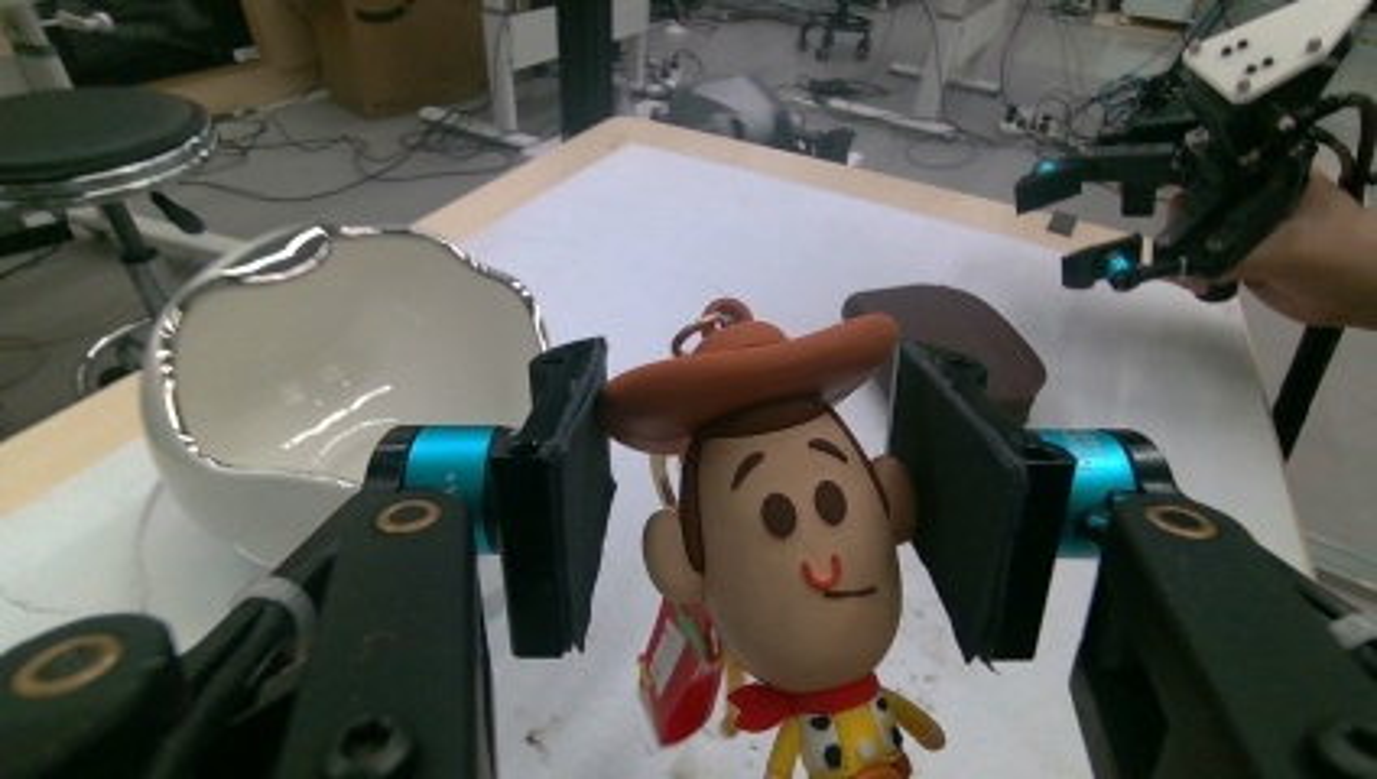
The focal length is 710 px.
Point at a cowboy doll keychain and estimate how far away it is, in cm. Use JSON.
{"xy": [787, 524], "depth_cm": 8.3}
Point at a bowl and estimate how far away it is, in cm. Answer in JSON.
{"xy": [345, 332], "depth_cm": 29.0}
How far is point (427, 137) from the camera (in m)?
2.249
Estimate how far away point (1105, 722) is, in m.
0.070
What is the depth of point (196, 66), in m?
2.182
